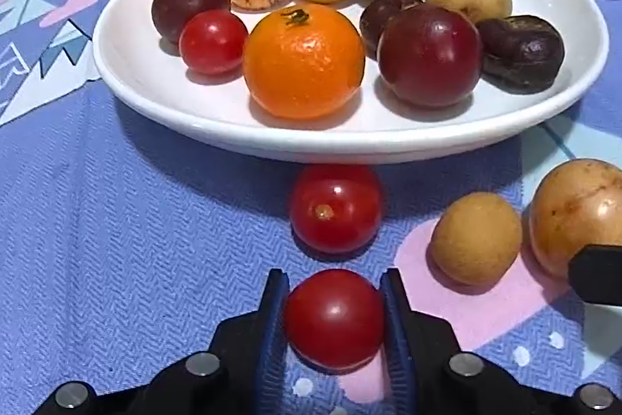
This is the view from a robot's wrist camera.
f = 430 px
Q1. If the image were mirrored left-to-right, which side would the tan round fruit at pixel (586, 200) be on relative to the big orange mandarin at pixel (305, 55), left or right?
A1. Left

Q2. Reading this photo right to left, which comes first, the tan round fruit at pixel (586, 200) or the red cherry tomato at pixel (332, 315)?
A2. The tan round fruit

